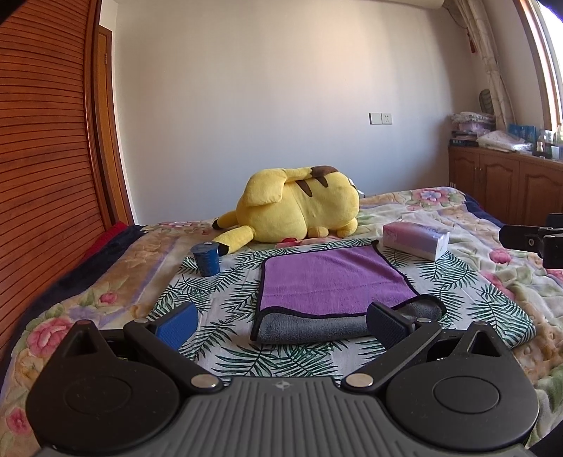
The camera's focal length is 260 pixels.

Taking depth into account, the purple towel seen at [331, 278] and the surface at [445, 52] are 218.2 centimeters apart.
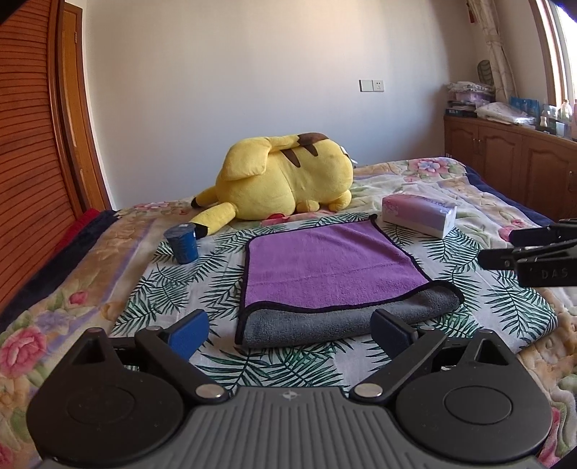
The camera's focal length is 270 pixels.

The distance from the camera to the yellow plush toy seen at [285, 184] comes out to 69.7 centimeters.
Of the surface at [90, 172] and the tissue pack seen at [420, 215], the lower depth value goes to the tissue pack seen at [420, 215].
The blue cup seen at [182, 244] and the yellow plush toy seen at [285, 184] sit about 32.4 centimeters from each other.
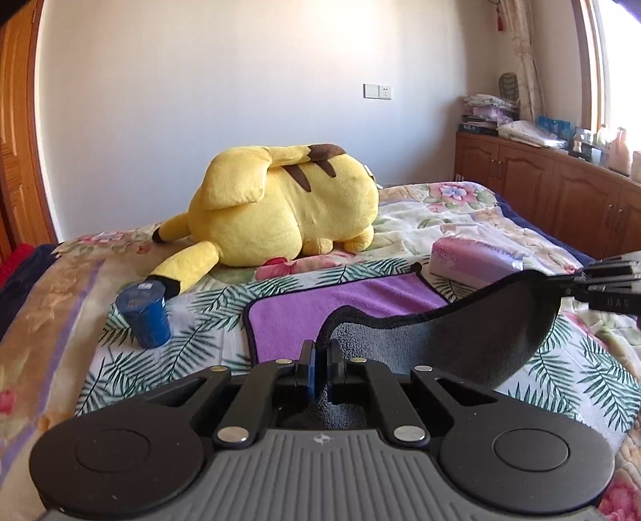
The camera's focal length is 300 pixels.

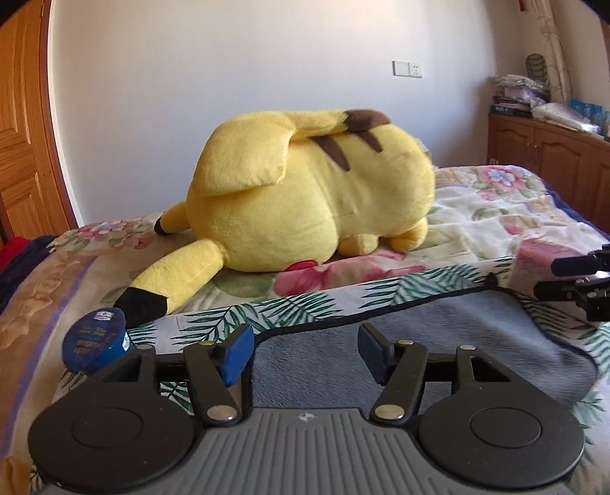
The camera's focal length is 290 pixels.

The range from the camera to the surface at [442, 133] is 135.8 centimeters.
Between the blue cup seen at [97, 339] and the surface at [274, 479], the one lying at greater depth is the blue cup seen at [97, 339].
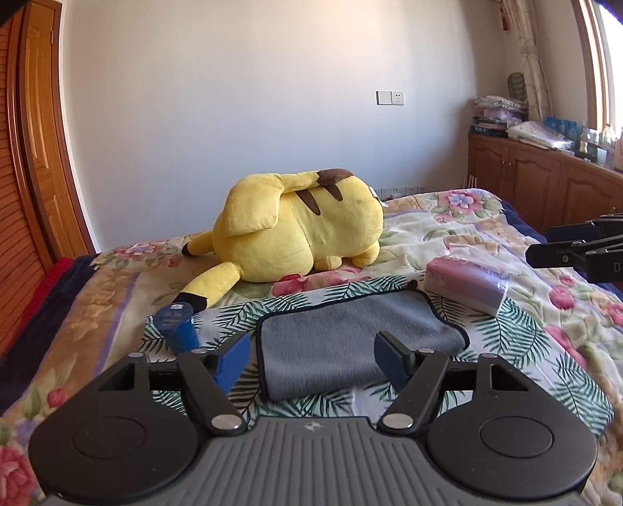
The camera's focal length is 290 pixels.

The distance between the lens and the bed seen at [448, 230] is 78.2 centimeters.
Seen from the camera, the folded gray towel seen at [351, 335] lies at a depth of 42.5 centimeters.
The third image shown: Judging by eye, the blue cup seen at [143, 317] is 30.3 centimeters from the camera.
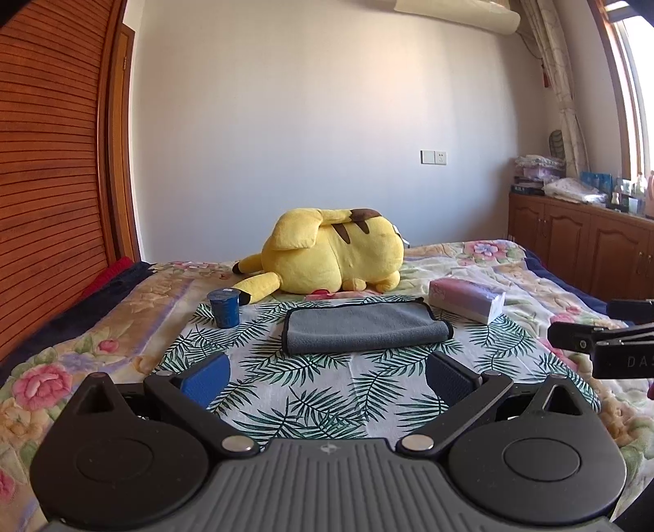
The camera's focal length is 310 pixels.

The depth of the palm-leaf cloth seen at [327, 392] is 39.3 centimeters.
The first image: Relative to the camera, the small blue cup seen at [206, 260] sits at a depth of 57.8 centimeters.
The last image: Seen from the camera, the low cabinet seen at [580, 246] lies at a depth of 116.1 centimeters.
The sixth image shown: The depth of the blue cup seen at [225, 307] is 56.8 centimeters.
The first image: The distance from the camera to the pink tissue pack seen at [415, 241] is 55.8 centimeters.
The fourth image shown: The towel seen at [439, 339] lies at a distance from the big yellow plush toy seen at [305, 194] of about 24.2 centimeters.
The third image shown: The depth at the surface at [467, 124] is 154.6 centimeters.
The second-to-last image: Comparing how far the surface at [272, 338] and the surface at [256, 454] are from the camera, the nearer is the surface at [256, 454].
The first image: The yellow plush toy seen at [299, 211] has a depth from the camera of 78.1 centimeters.
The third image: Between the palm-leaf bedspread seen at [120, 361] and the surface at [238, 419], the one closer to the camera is the surface at [238, 419].
